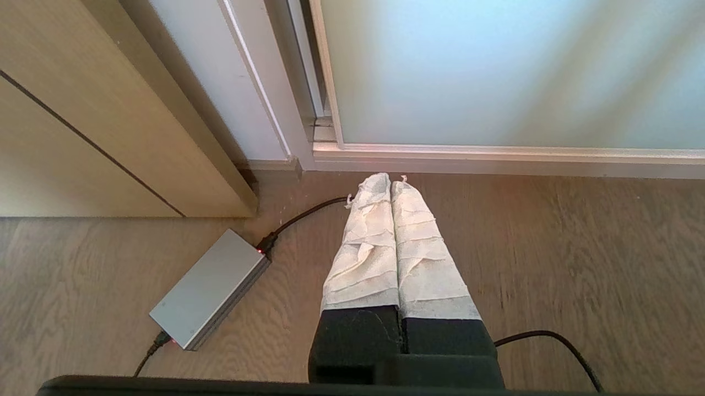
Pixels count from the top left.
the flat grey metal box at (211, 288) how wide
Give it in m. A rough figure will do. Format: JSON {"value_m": 0.11}
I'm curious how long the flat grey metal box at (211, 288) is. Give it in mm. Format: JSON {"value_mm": 215}
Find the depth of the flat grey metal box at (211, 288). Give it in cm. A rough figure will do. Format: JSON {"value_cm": 67}
